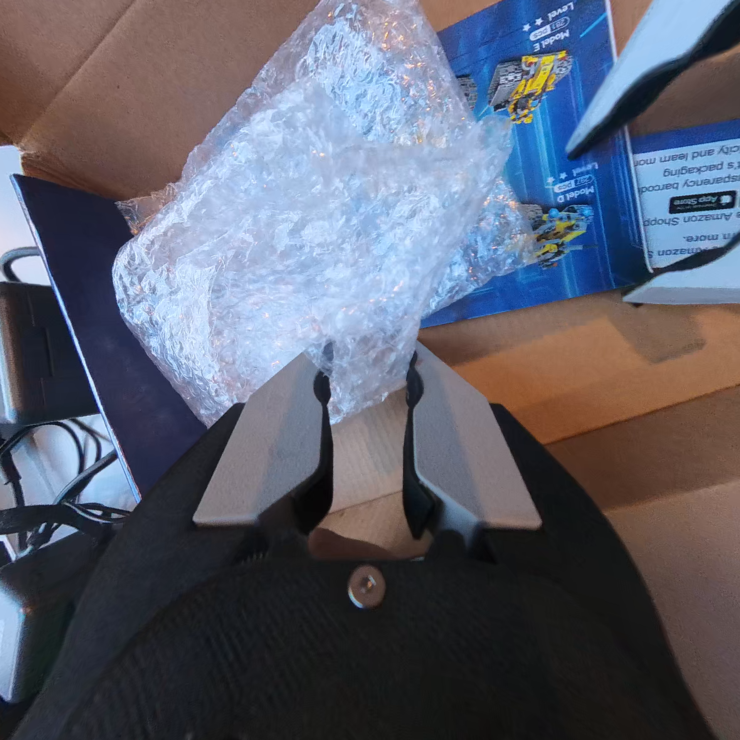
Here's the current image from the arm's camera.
The spot at pixel (226, 350) is more remote from the camera than the spot at pixel (372, 392) by 26 millimetres.
The spot at pixel (669, 638) is more remote from the camera than the spot at pixel (381, 331) by 31 millimetres.
The spot at pixel (12, 34) is more remote from the camera than the spot at pixel (200, 525) by 59 millimetres.
The spot at pixel (48, 613) is at a depth of 183 millimetres.
